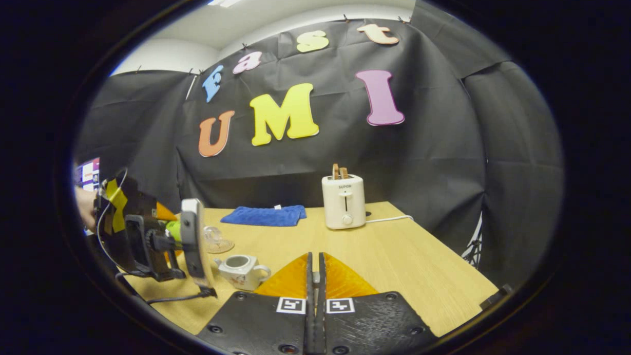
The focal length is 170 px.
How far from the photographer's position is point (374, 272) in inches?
9.60

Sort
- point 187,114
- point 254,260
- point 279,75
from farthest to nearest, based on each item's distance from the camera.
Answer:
point 187,114
point 279,75
point 254,260

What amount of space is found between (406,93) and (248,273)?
34.16 inches

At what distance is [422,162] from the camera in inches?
24.12

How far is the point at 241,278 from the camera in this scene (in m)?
0.191

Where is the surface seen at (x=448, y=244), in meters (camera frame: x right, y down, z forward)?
(0.642, 0.341, 0.554)

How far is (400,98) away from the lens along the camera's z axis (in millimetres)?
594

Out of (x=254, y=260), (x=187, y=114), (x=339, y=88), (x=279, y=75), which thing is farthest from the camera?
(x=187, y=114)

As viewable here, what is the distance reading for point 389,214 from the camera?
1.845 ft

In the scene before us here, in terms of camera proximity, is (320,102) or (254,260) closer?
(254,260)

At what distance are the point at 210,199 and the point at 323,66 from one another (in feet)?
3.634

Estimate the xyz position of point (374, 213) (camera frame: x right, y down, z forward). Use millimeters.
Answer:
(222, 150, 590)

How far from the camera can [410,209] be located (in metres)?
0.649

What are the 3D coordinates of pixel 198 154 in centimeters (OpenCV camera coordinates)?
(-80.4, -20.1, 95.5)

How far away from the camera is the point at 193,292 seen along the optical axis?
0.547 ft

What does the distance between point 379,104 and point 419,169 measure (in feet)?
1.157

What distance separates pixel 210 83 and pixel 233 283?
1509 millimetres

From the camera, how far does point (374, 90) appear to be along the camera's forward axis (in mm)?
613

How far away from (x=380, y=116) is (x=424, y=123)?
0.674 ft

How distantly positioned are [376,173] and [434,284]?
576mm

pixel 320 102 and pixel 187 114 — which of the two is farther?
pixel 187 114

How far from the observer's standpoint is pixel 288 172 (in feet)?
2.556

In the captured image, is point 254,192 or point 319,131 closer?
point 319,131
